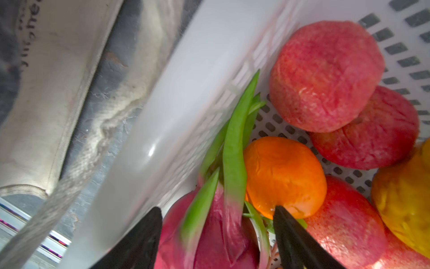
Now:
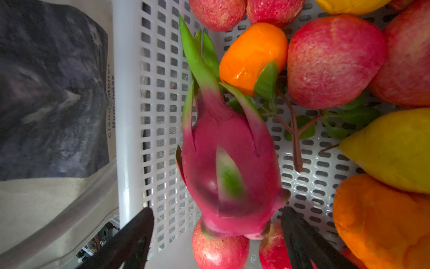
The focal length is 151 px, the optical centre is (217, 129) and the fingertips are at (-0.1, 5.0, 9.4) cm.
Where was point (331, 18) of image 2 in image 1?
[371, 215]
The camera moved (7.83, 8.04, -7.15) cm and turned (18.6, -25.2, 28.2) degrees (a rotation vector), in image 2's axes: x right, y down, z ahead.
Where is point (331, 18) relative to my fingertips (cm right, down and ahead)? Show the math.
In image 1: (371, 215)
Lens distortion: small
Without the rotation = (371, 215) rotated by (-18.6, 25.2, -28.2) degrees = (977, 200)
Parallax in x = 977 - 331 = 646 px
Pixels from centre = 977 - 217 = 760 px
Depth = (focal length * move right - pixels from centre * move ahead) / parallax = (151 * 7.83 - 760 * (-7.15)) / 646 = (1182.33 - (-5434)) / 646 = 6616.33 / 646 = 10.2 cm
Right of the camera ≈ 7.7 cm
Down from the camera ≈ -7.0 cm
Offset = (right, down, depth) - fingertips = (7.7, -7.0, 10.2) - (-0.1, 5.0, 9.4) = (7.8, -12.0, 0.8) cm
Between the fingers? no
